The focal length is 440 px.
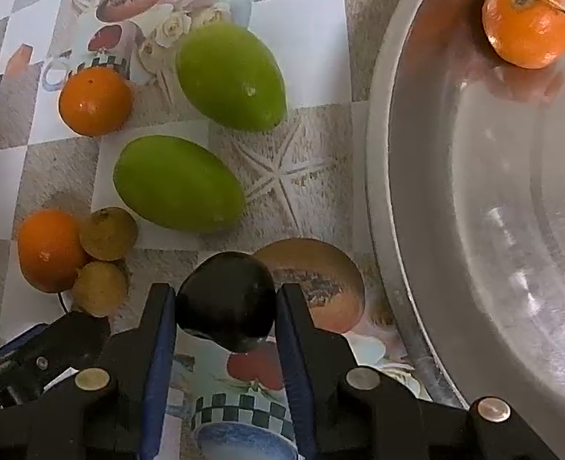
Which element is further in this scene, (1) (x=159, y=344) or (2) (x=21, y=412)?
(1) (x=159, y=344)

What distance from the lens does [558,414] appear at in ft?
0.423

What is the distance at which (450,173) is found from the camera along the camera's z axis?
157mm

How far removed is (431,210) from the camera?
0.147 metres

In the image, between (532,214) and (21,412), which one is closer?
(21,412)

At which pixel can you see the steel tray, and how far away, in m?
(388,149), 0.136 m

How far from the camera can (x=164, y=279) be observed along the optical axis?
191 mm

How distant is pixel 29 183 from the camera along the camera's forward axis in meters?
0.234

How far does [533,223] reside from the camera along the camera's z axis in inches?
5.73

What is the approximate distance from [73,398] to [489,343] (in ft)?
0.434

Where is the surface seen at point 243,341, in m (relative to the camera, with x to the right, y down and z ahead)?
(-0.010, 0.031, 0.120)

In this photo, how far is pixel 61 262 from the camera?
182 millimetres

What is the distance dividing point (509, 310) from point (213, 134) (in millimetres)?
146

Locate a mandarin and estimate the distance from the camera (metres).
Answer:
(525, 19), 0.128 metres

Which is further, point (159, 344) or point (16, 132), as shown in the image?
point (16, 132)

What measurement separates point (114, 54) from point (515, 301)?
237 mm

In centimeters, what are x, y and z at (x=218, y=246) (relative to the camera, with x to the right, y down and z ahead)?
(-2.7, 0.7, 18.6)

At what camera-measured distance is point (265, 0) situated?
198mm
